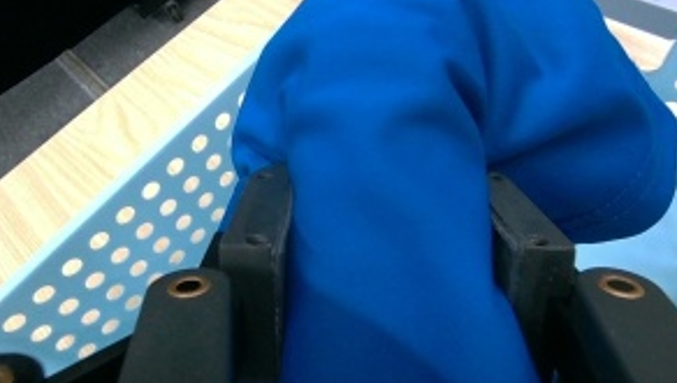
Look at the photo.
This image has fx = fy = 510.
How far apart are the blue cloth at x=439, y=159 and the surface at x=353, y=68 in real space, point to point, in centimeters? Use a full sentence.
Between the blue cloth at x=439, y=159 and the surface at x=353, y=68, the distance is 2.0 cm.

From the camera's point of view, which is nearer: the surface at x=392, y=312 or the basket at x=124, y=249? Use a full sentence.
Depth-wise, of the surface at x=392, y=312 and the basket at x=124, y=249, the nearer is the surface at x=392, y=312.

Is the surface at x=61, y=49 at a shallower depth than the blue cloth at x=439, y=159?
no

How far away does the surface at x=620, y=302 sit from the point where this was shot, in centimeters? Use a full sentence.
The surface at x=620, y=302 has a depth from the camera of 6.6 cm.

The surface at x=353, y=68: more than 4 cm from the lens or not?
yes

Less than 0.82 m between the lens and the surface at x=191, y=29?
yes

